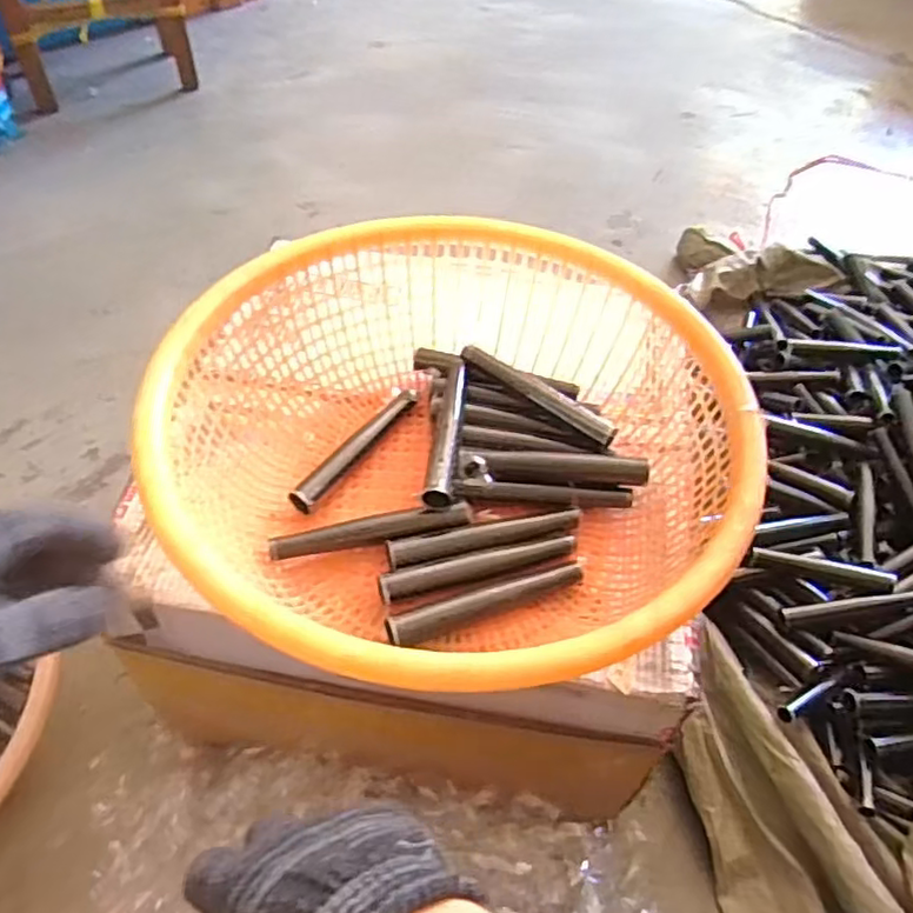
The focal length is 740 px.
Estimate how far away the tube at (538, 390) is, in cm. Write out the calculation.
Opposite edges: (465, 347), (613, 439)
Actual size ≈ 14.6 cm
Size in pixels = √((613 - 465)² + (439 - 347)²) = 174 px
Depth = focal length · actual size / size in pixels = 740 · 14.6 / 174 = 62.1 cm
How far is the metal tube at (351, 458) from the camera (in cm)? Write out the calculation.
Opposite edges: (295, 507), (412, 390)
Actual size ≈ 13.7 cm
Size in pixels = √((412 - 295)² + (507 - 390)²) = 165 px
Depth = focal length · actual size / size in pixels = 740 · 13.7 / 165 = 61.4 cm
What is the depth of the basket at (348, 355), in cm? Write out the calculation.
Opposite edges: (132, 454), (765, 454)
Actual size ≈ 46.6 cm
Size in pixels = 765 - 132 = 633 px
Depth = focal length · actual size / size in pixels = 740 · 46.6 / 633 = 54.5 cm
